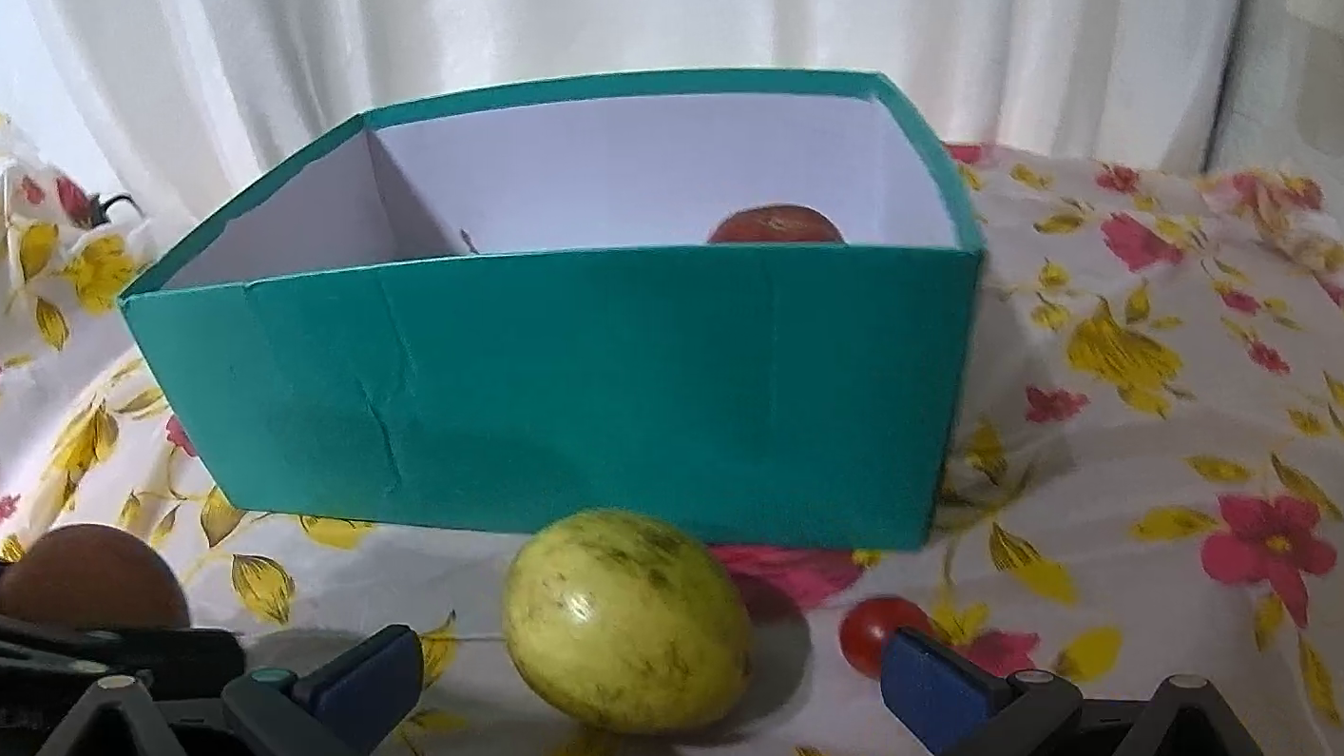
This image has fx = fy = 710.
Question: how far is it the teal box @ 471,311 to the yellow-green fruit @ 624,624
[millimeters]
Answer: 90 millimeters

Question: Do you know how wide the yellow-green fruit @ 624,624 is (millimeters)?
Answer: 61 millimeters

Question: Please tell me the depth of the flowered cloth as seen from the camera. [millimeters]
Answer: 229 millimeters

